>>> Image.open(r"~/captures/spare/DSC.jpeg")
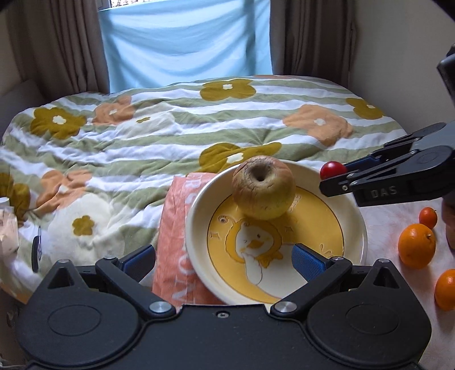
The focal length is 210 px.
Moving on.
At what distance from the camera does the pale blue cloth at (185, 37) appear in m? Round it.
1.06 m
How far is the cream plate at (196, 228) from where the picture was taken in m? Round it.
0.23 m
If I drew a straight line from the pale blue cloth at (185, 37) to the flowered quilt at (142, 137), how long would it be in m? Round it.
0.87 m
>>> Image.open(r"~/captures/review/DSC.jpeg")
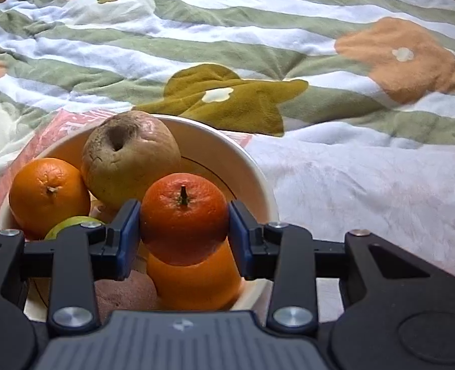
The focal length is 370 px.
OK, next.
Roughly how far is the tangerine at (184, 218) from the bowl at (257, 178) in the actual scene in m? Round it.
0.14 m
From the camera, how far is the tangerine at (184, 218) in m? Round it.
0.12 m
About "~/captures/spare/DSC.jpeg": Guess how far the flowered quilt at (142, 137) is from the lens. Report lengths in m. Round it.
0.74 m
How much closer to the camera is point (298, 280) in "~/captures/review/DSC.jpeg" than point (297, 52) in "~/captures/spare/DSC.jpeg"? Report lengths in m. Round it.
1.01 m
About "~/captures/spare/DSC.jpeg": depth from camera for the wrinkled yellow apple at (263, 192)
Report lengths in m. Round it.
0.21 m
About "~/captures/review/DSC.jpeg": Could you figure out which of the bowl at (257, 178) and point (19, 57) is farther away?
Point (19, 57)
